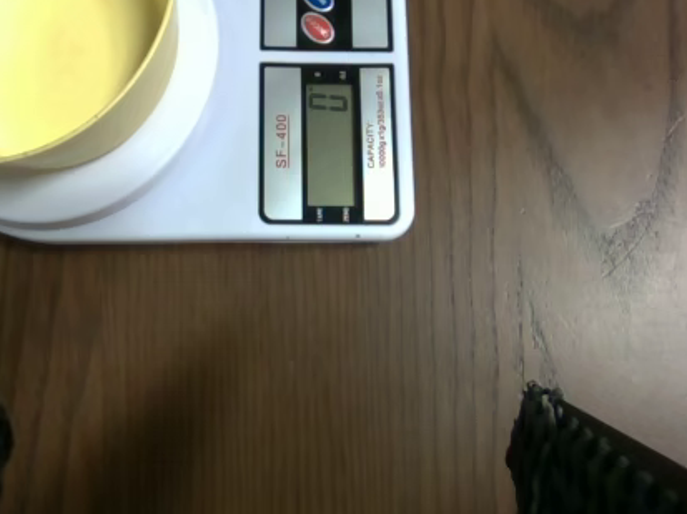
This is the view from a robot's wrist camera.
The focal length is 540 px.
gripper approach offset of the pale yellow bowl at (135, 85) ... 0.10m.
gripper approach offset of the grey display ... 0.15m.
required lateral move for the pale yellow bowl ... Left.
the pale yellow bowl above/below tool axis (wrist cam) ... Up 0.04m.
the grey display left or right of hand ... Right.
